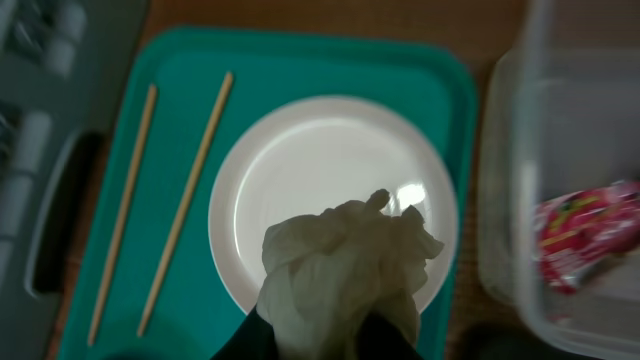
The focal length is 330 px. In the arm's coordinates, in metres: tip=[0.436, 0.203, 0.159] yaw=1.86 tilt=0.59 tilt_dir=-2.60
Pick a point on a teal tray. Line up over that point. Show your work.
Teal tray: at (290, 68)
Spot straight below the gripper: (316, 297)
Error right in the image ≈ -0.054 m
Error up in the image ≈ 0.158 m
Image right, in the arm's axes = (cos(yaw), sin(yaw)) = (cos(1.86), sin(1.86)) = (-0.285, 0.958)
Image up, in the arm's axes = (-sin(yaw), cos(yaw)) = (-0.958, -0.285)
Move = error right * image right + error up * image up = -0.054 * (-0.285, 0.958) + 0.158 * (-0.958, -0.285) = (-0.136, -0.097) m
Goal = tip + move = (0.436, 0.203) + (-0.136, -0.097) = (0.300, 0.106) m
Length of the move = sqrt((-0.136)^2 + (-0.097)^2) = 0.167 m
Lined up already (within 0.02 m)? 0.167 >= 0.02, so no
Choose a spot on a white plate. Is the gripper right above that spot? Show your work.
White plate: at (332, 149)
Spot straight below the gripper: (316, 297)
Error right in the image ≈ -0.016 m, ignoring height (the point only appears right of the landing spot because of the viewpoint)
Error up in the image ≈ 0.081 m
Image right, in the arm's axes = (cos(yaw), sin(yaw)) = (cos(1.86), sin(1.86)) = (-0.285, 0.958)
Image up, in the arm's axes = (-sin(yaw), cos(yaw)) = (-0.958, -0.285)
Move = error right * image right + error up * image up = -0.016 * (-0.285, 0.958) + 0.081 * (-0.958, -0.285) = (-0.073, -0.038) m
Goal = tip + move = (0.436, 0.203) + (-0.073, -0.038) = (0.363, 0.165) m
Length of the move = sqrt((-0.073)^2 + (-0.038)^2) = 0.082 m
Lined up (within 0.02 m)? 0.082 >= 0.02, so no
